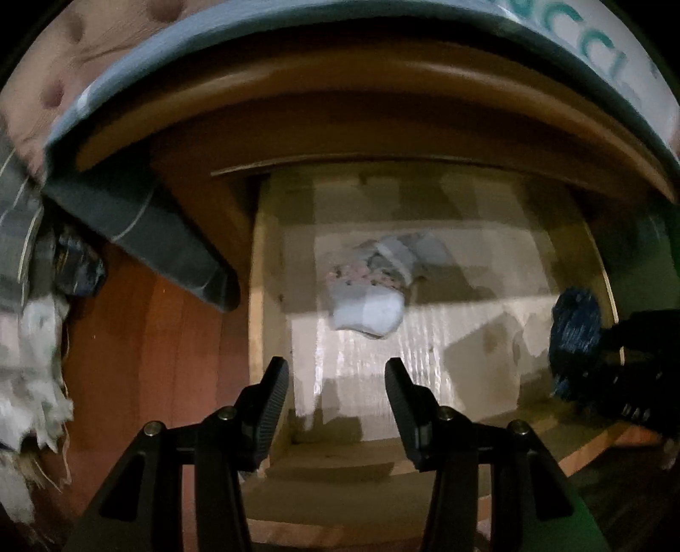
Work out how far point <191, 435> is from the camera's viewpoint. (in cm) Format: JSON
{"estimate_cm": 6.6}
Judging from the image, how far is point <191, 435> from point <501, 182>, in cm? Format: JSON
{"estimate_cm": 40.5}
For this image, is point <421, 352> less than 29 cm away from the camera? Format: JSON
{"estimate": true}
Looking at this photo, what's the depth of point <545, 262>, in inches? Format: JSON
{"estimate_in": 10.0}
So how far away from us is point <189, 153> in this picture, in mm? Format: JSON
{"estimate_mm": 111}
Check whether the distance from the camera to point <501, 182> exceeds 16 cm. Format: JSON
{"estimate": true}
